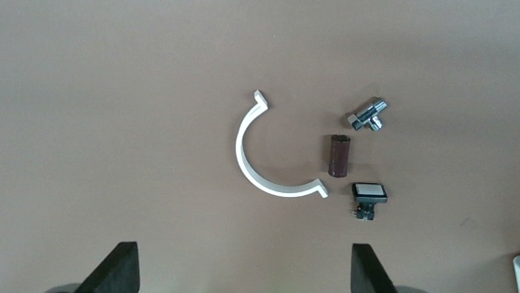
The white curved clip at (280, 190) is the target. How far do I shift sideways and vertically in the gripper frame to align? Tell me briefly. Go 1.2 in to the right and 3.0 in down.
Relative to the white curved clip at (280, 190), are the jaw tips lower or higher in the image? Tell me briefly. In the image, the jaw tips appear lower than the white curved clip at (280, 190).
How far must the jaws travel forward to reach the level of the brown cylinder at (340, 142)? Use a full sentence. Along the tool axis, the brown cylinder at (340, 142) sits beyond the tool tip by 14.9 in.
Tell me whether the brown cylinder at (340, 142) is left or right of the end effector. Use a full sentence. To line up with the brown cylinder at (340, 142), the gripper must shift right.
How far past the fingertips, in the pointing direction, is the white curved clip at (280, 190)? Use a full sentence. The axial distance from the jaws to the white curved clip at (280, 190) is 16.2 in.
